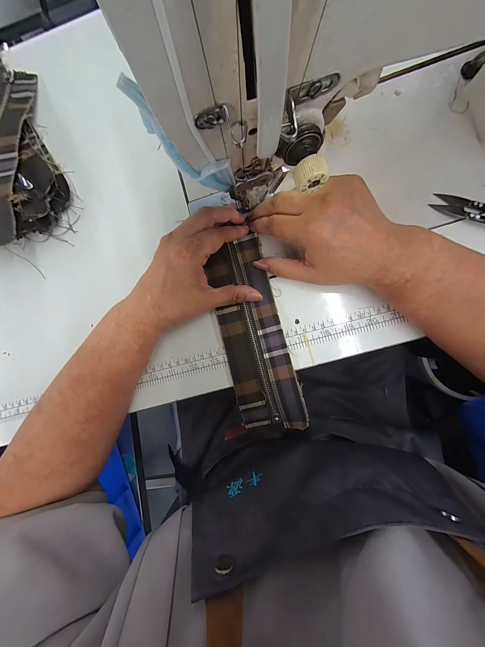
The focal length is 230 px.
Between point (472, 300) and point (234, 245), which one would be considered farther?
point (234, 245)

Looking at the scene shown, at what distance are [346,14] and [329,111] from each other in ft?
0.24

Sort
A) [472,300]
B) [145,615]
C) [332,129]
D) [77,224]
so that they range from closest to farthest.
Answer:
1. [145,615]
2. [472,300]
3. [332,129]
4. [77,224]

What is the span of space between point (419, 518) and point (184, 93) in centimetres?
28.9

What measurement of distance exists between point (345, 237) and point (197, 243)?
0.13 metres

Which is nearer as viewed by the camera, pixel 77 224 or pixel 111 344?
pixel 111 344

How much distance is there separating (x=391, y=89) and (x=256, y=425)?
406mm

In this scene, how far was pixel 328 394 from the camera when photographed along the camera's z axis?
39.0 cm

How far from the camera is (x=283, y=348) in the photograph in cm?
24.8

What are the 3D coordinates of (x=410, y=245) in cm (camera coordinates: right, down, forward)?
(14.5, -6.7, 19.7)

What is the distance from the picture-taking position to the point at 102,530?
19.8 centimetres

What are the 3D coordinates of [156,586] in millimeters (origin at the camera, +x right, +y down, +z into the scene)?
(-61, 186, 162)

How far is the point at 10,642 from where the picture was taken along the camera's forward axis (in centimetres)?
13.4

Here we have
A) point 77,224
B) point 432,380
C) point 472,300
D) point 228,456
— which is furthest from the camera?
point 432,380

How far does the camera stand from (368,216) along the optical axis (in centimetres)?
20.0

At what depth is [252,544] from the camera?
177 millimetres

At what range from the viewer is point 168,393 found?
265 mm

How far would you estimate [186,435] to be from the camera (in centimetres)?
42.4

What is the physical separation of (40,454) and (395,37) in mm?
348

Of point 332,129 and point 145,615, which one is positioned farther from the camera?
point 332,129

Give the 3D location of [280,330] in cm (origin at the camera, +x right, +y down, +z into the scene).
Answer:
(4.2, 0.8, 24.8)

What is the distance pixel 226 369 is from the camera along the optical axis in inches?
10.17

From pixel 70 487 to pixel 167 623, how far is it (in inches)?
5.27
